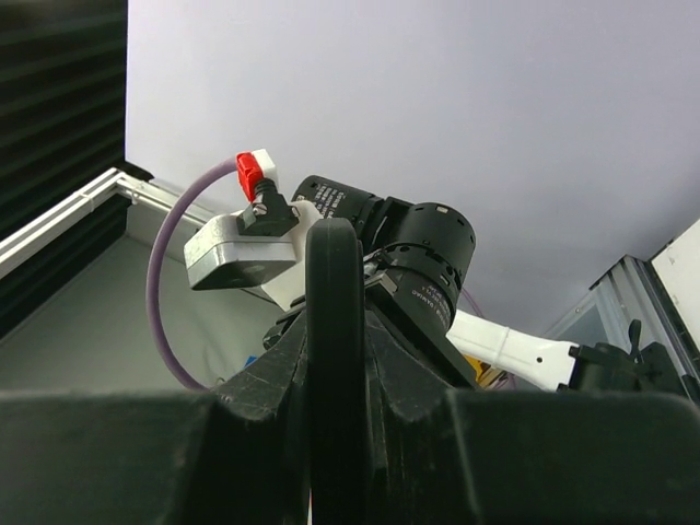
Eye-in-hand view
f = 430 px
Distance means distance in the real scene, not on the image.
The vector from the point at [339, 354] to the point at [241, 257] has a length of 11 cm.
From the point at [351, 183] to the point at [620, 47] it is 43 cm.
The real-world distance between the point at [698, 190] and the point at [62, 38] is approximately 245 cm.
Seen from the camera, the point at [339, 354] lies at a depth of 9 cm.
The camera sees the point at [386, 205] at a depth of 29 cm.
The depth gap between the point at [241, 257] and the farther point at [62, 38] is 177 cm.
